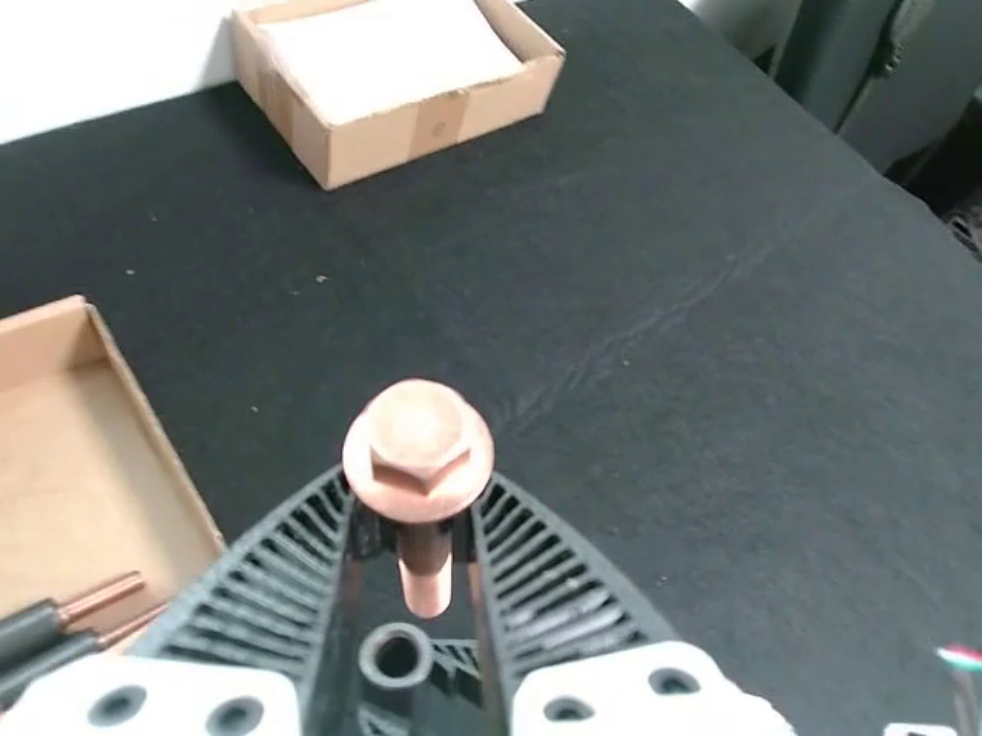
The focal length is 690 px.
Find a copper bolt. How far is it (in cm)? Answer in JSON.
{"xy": [418, 453], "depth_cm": 10.2}
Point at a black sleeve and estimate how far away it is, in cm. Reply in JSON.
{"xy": [395, 657], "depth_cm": 17.7}
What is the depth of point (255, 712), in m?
0.07
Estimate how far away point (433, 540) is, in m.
0.12
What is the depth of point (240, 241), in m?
0.41
